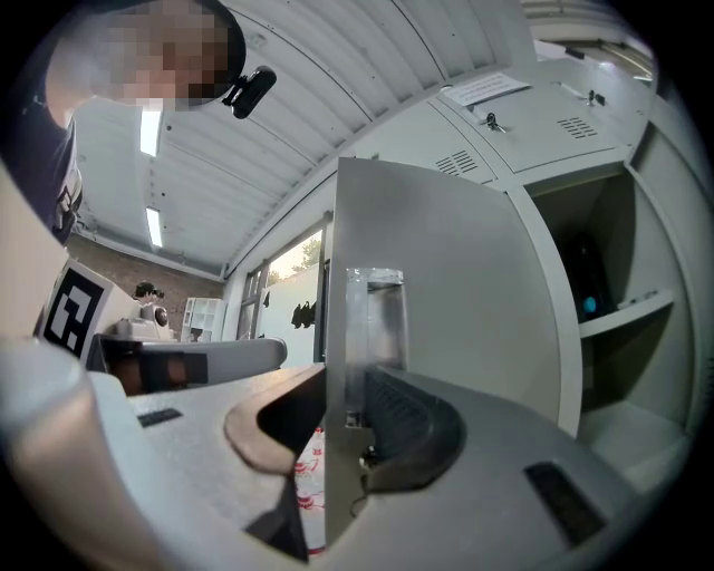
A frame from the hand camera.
Query: Let me know the depth of pixel (264, 239). In cm, please. Answer in a sentence.
Result: I'd estimate 236 cm.
Query: How much greater is the camera distance to pixel (278, 177) than to pixel (455, 216) in cm? Tell me briefly.
Result: Something like 152 cm.
Query: depth from camera for pixel (464, 229)
In cm, please. Tell me briefly.
Result: Maybe 13 cm.
Query: Which of pixel (204, 330) and pixel (438, 310) is at the greater distance from the camera? Answer in a sentence.
Result: Pixel (204, 330) is more distant.
